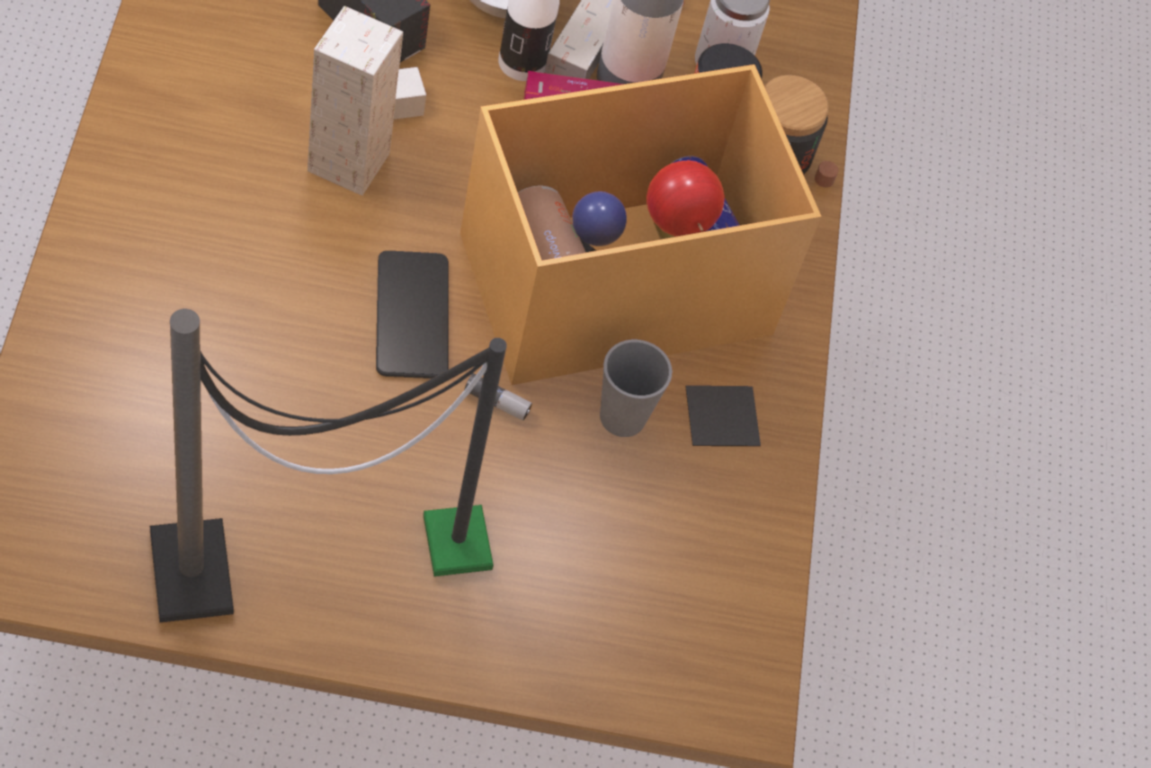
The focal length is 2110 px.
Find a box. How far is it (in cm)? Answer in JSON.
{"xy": [353, 100], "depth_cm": 219.4}
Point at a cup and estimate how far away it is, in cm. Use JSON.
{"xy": [632, 386], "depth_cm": 221.1}
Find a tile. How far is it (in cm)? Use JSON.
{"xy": [722, 415], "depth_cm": 223.5}
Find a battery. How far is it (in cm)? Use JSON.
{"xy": [504, 400], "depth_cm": 218.7}
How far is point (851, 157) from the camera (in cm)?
336.7
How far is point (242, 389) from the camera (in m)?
2.171
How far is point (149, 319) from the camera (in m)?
2.200
